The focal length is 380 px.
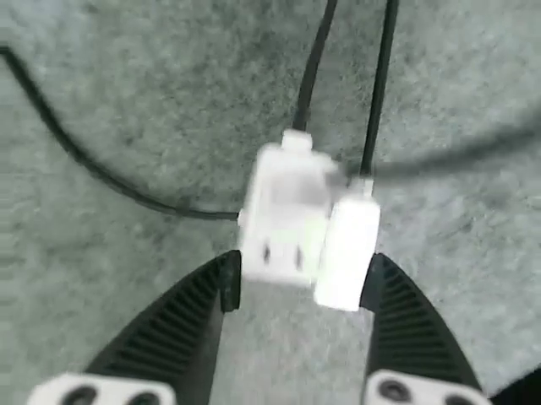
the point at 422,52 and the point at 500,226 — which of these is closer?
the point at 422,52

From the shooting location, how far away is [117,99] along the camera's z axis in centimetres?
16.5

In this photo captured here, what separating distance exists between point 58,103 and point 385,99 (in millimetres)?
142

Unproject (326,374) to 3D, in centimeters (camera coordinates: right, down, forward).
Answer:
(2.7, 9.5, 21.1)

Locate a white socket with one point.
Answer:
(282, 214)

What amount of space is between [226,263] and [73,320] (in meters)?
0.123

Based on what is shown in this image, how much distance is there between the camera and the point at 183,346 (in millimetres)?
88

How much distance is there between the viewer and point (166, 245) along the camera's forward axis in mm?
185

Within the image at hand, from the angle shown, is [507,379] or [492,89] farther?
[507,379]

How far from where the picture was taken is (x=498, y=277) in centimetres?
19.8

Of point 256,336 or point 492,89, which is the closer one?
point 492,89

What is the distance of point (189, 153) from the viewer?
172mm

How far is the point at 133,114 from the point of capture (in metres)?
0.167

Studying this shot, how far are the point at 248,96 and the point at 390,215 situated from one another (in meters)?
0.087

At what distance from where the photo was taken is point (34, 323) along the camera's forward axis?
0.194 metres

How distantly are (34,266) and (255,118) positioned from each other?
12.9 centimetres

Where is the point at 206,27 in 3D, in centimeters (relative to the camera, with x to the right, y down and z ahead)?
(-3.0, -7.3, 15.8)

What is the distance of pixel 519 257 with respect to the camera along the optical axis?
19.4 cm
